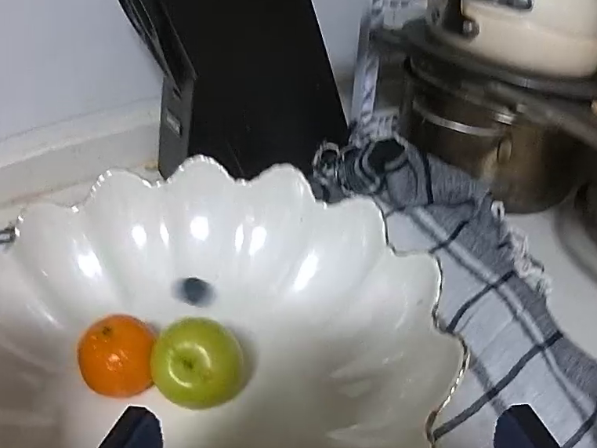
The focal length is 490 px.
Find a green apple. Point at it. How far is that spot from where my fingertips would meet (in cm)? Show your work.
Where the fingertips would meet: pixel (331, 410), depth ~ 12.9 cm
Green apple: pixel (196, 355), depth ~ 23.0 cm
Ahead = object depth - fingertip depth = 23.0 - 12.9 = 10.1 cm
Right of the fingertips ~ -6.5 cm
Down from the fingertips ~ 0.2 cm
Distance = sqrt(ahead**2 + right**2 + down**2) = sqrt(10.1**2 + (-6.5)**2 + 0.2**2) = 12.0 cm
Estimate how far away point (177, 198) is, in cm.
32.3
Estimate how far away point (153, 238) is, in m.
0.321
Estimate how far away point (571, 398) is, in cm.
26.8
